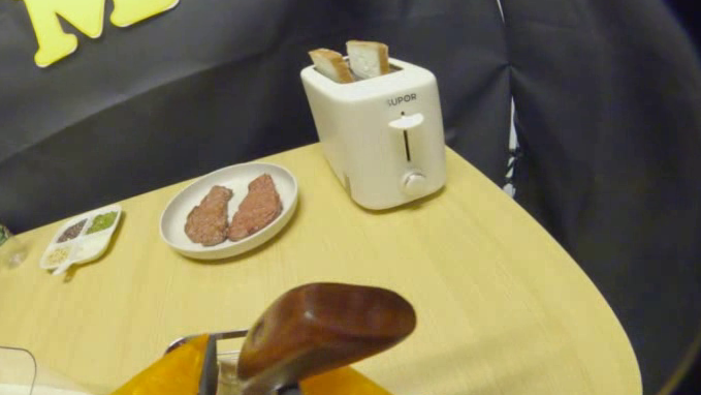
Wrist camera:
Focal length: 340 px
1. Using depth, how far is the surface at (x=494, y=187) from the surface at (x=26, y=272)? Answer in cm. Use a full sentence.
The surface at (x=26, y=272) lies at a distance from the surface at (x=494, y=187) of about 78.0 centimetres.
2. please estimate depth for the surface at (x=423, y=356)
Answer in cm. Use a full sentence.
Seen from the camera, the surface at (x=423, y=356) lies at a depth of 24.0 centimetres.
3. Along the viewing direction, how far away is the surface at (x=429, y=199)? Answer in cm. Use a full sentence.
The surface at (x=429, y=199) appears at a camera distance of 41.5 centimetres.
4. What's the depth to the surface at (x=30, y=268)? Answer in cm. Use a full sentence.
The distance between the lens and the surface at (x=30, y=268) is 37.9 centimetres.
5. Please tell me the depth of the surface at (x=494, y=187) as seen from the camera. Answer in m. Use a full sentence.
The distance from the camera to the surface at (x=494, y=187) is 0.411 metres.
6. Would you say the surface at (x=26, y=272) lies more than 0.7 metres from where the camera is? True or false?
False.
